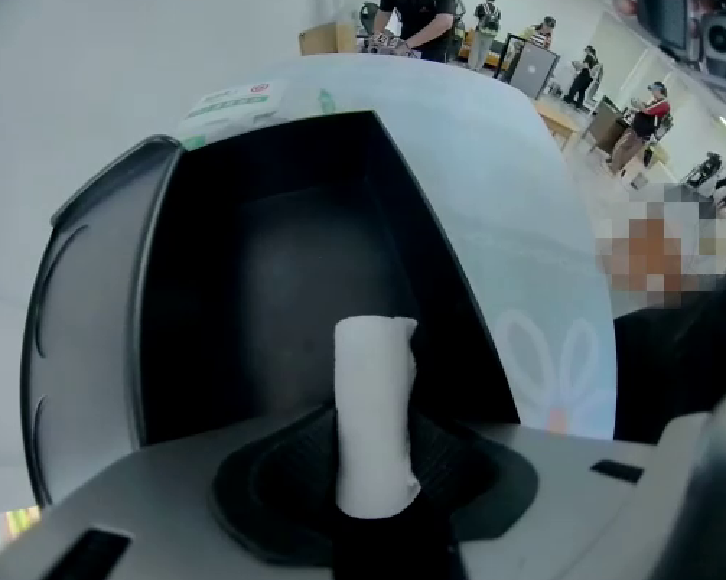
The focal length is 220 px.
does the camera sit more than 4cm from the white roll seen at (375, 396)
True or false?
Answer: true
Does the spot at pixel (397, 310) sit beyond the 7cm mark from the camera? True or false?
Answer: true
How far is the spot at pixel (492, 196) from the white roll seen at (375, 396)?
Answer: approx 18.2cm
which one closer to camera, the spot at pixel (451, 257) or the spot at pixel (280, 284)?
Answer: Going with the spot at pixel (451, 257).
